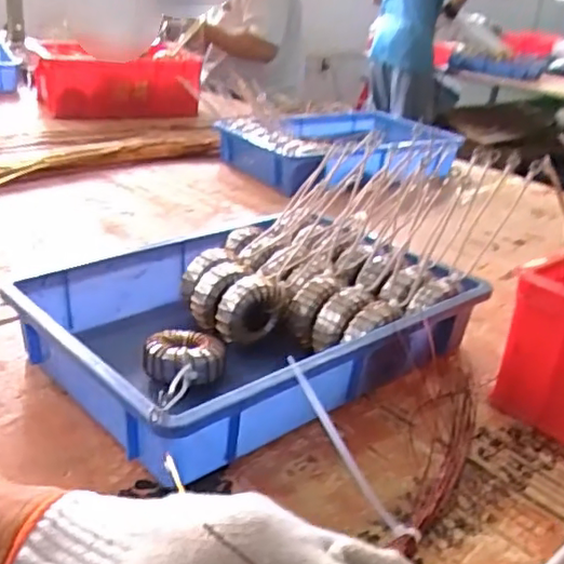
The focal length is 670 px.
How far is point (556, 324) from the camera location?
0.581m

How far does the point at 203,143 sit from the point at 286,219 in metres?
0.637

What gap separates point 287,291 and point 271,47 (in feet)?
5.320

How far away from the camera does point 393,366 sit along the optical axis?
2.186 ft

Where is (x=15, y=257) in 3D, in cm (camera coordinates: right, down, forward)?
(-36.2, -3.3, 89.6)

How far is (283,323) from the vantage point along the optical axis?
0.695m

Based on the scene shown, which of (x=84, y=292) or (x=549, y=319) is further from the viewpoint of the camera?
(x=84, y=292)

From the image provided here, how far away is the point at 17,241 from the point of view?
0.949m

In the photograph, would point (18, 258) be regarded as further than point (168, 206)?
No

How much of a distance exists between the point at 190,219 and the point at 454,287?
1.672ft

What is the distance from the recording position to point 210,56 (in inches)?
84.25

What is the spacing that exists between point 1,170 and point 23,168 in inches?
1.54

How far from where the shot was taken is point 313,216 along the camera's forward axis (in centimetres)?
78.3

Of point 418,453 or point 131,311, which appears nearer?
point 418,453

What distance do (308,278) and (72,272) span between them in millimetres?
245

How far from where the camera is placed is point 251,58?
211.8cm

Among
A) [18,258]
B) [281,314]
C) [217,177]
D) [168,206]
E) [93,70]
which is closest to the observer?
[281,314]

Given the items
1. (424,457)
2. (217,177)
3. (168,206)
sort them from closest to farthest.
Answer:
(424,457) < (168,206) < (217,177)

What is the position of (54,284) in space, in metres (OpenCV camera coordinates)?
(-0.234, 0.003, 0.679)

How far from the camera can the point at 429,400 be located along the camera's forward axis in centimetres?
65.7

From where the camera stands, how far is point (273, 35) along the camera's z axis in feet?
6.808

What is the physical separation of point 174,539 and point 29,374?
1.528ft

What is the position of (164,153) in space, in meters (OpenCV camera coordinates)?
(-0.237, -0.257, 1.362)
